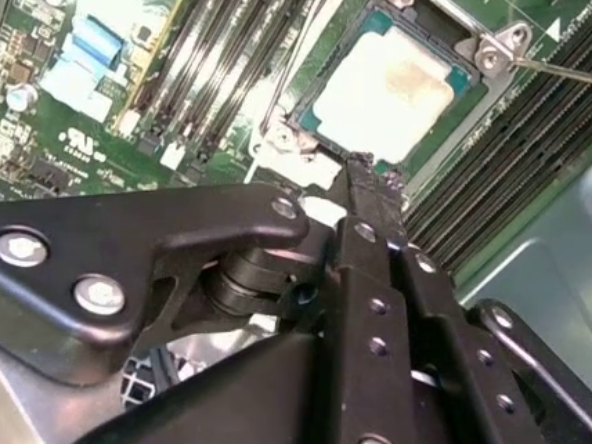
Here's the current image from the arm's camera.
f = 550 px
Q: How far does the camera sit from the cpu located at x=387, y=86 (meters)? Round it.
A: roughly 0.21 metres
Q: How far does the camera sit from the spot at pixel x=324, y=381 (meters)? Round it.
A: roughly 0.07 metres
Q: How far does the camera sit from the spot at pixel x=231, y=440 (meters)? Round it.
A: roughly 0.06 metres
Q: How far does the camera sit from the spot at pixel x=425, y=79 (meters)? Round it.
A: roughly 0.20 metres
Q: How far does the camera sit from the spot at pixel x=163, y=82 (meters)? Round it.
A: roughly 0.21 metres
Q: How far does the camera sit from the spot at pixel x=2, y=277 (meters)? Round it.
A: roughly 0.07 metres
Q: How long would a straight line from the spot at pixel x=231, y=440 to the cpu located at x=387, y=86 be (meters)? Round it.
A: roughly 0.17 metres
